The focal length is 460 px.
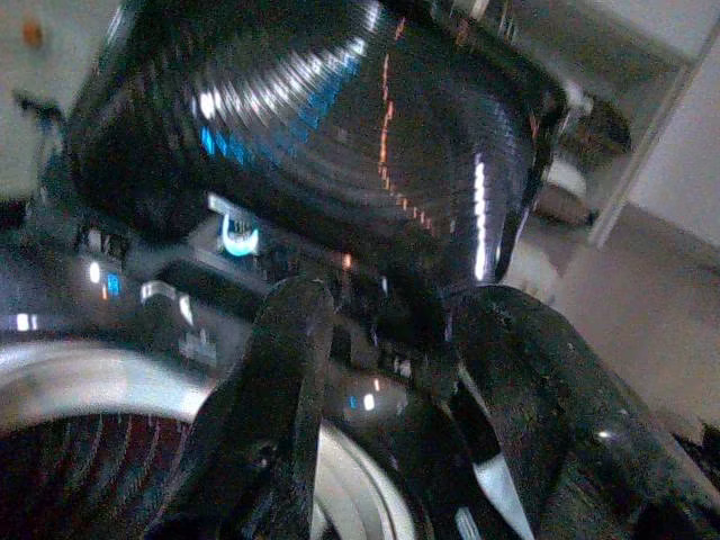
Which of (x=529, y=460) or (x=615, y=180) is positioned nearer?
(x=529, y=460)

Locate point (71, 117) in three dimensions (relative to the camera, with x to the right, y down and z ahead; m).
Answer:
(-0.261, -0.133, 0.408)

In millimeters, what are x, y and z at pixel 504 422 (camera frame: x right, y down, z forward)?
(25, 28, 80)

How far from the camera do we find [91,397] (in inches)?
18.55

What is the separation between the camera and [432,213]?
482 mm

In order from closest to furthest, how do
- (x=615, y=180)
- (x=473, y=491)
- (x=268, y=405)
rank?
(x=268, y=405) < (x=473, y=491) < (x=615, y=180)

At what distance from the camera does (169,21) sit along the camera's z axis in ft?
1.361

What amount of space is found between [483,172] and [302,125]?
197 millimetres

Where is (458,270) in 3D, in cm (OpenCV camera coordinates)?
(10.4, 0.6, 48.5)

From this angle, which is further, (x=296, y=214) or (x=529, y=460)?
(x=296, y=214)

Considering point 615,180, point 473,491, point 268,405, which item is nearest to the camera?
point 268,405

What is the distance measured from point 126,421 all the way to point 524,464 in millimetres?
525

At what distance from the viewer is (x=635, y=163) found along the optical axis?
1.053 m

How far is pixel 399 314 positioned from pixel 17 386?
37.2 cm

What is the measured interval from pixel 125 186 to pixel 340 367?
274 mm

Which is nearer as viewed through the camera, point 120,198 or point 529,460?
point 529,460

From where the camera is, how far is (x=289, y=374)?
67 millimetres

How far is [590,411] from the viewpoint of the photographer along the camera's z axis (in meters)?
0.061

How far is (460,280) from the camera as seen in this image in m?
0.484

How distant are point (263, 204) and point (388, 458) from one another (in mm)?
290

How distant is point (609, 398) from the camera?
0.062 m

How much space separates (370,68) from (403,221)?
0.162 metres

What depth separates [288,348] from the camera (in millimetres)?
73
